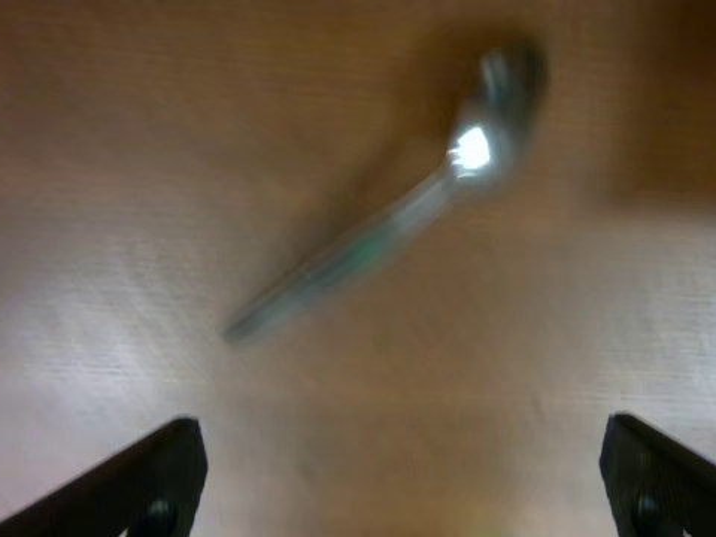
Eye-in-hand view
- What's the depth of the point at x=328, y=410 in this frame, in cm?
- Approximately 18.5cm
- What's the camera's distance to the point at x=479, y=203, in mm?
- Approximately 148mm
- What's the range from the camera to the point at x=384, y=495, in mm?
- Approximately 199mm
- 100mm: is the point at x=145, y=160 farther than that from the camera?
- Yes
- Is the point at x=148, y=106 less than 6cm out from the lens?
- No
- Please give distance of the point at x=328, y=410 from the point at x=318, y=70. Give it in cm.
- Approximately 11.9cm
